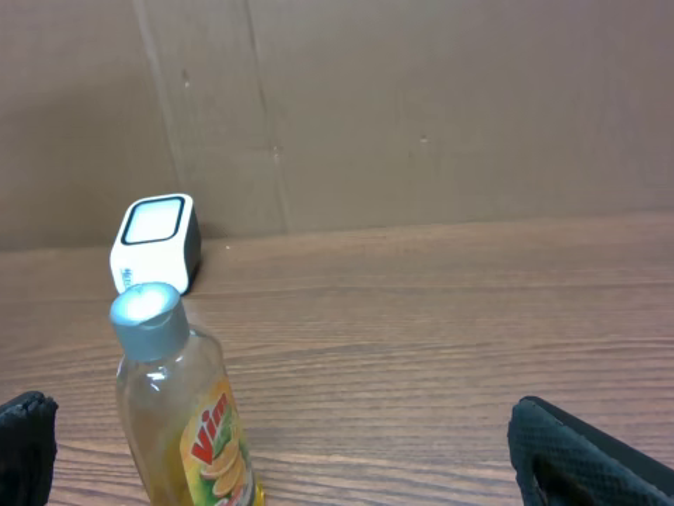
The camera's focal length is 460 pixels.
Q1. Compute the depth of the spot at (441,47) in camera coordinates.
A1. 20.9 inches

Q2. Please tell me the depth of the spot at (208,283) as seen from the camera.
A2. 21.5 inches

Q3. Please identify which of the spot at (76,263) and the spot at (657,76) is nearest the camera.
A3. the spot at (657,76)

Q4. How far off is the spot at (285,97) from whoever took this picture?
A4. 22.6 inches

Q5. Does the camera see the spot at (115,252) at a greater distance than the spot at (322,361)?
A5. yes

